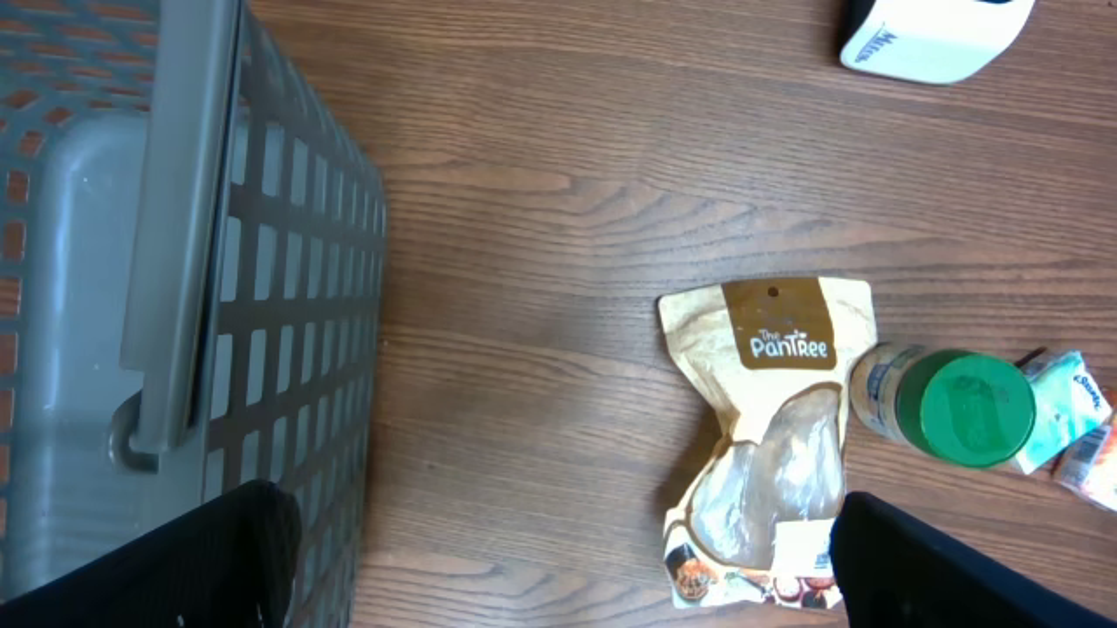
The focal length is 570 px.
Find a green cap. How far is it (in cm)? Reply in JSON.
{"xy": [964, 395], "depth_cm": 32.1}
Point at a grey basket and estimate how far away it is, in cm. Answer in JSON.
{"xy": [192, 201], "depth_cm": 13.2}
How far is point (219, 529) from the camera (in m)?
0.078
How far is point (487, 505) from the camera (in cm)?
41.1
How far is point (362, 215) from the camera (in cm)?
32.3
